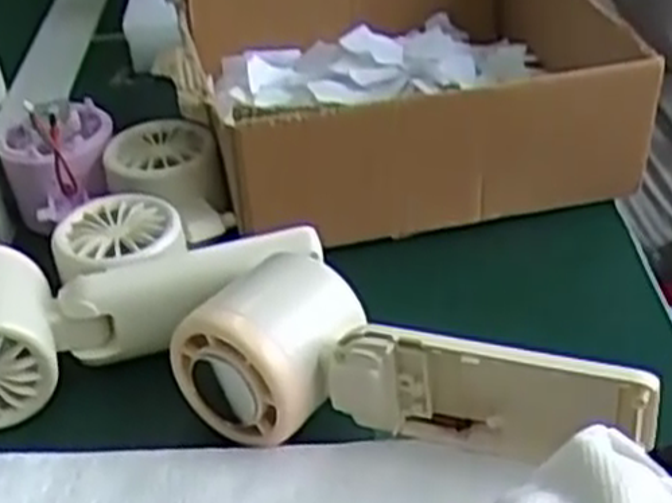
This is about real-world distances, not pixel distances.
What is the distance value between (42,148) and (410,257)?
6.99 inches

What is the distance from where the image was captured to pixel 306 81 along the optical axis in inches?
20.92

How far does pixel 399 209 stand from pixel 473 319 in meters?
0.062

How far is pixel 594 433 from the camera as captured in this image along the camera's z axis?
0.852ft

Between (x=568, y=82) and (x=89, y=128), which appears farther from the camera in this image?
(x=89, y=128)

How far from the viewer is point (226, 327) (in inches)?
13.38

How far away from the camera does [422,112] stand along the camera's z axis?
16.53 inches

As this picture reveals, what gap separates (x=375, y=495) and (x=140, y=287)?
0.125 meters

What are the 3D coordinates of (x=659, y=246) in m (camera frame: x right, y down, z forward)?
(0.280, -0.003, 0.878)

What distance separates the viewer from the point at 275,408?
347 millimetres

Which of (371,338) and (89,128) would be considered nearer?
(371,338)

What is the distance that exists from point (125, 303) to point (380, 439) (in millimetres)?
113

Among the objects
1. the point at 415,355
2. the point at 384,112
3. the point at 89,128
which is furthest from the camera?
the point at 89,128

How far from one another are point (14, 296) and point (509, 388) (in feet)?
0.615

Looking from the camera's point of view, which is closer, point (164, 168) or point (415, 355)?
point (415, 355)

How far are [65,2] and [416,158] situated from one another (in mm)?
396

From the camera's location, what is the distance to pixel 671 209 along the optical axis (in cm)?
85.7

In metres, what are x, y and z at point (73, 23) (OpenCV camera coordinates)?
(-0.185, -0.160, 0.708)

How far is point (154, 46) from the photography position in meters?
0.636

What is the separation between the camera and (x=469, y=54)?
0.555m

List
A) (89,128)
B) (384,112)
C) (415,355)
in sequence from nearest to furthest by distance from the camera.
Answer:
1. (415,355)
2. (384,112)
3. (89,128)

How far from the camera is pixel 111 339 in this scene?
0.393 metres

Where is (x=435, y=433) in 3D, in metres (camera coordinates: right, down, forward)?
(0.035, 0.065, 0.354)
